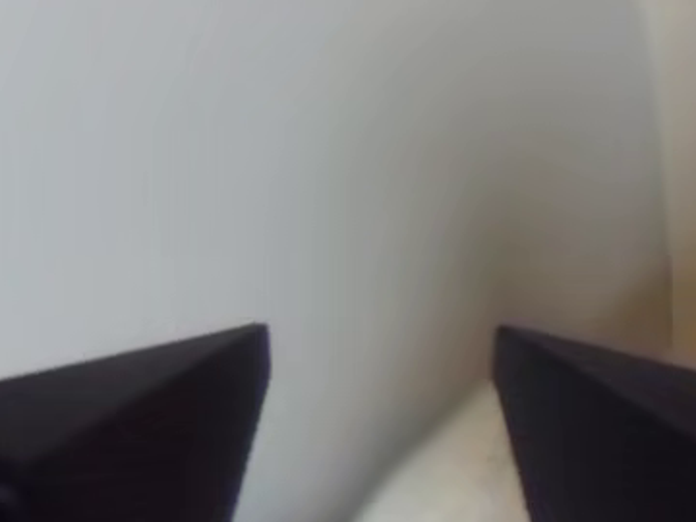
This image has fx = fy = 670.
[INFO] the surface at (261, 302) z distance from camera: 20in.
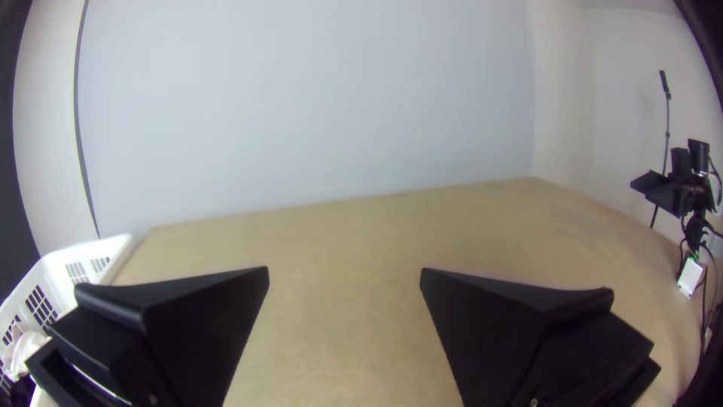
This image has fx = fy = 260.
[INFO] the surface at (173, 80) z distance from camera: 21in.
